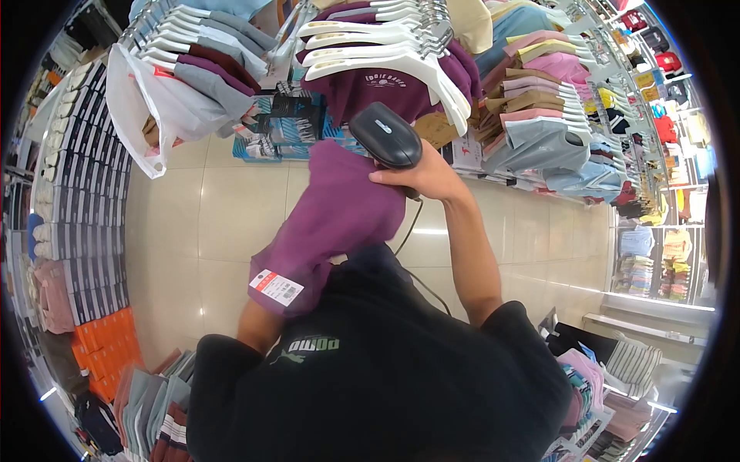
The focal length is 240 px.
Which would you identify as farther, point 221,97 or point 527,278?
point 527,278

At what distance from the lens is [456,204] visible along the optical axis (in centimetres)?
32.4

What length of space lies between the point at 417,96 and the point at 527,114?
355 mm

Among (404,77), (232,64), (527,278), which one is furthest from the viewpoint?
(527,278)

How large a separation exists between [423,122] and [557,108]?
1.735 ft

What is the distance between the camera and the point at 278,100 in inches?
35.63

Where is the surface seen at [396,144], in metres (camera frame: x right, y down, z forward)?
(0.042, -0.105, 0.276)

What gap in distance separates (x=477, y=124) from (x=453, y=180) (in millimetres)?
754

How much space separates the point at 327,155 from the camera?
1.053 feet

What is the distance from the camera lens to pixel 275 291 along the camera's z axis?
0.345 metres

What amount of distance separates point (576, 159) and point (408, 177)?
86.4cm

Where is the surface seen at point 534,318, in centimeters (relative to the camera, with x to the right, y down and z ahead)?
(167.8, 86.5, 172.6)

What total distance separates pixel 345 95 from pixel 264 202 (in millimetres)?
1087

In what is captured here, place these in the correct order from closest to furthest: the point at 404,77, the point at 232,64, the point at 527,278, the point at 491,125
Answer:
the point at 232,64 → the point at 404,77 → the point at 491,125 → the point at 527,278

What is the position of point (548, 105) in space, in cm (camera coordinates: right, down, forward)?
(57.6, -38.2, 48.0)

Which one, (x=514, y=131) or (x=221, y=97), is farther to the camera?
(x=514, y=131)

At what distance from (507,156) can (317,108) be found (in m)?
0.809

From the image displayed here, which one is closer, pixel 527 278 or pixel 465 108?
pixel 465 108

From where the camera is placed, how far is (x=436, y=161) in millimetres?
299

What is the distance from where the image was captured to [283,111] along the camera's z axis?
923 mm

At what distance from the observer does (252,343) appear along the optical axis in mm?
358

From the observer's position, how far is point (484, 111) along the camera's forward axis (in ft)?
2.639

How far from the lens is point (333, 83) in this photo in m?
0.548
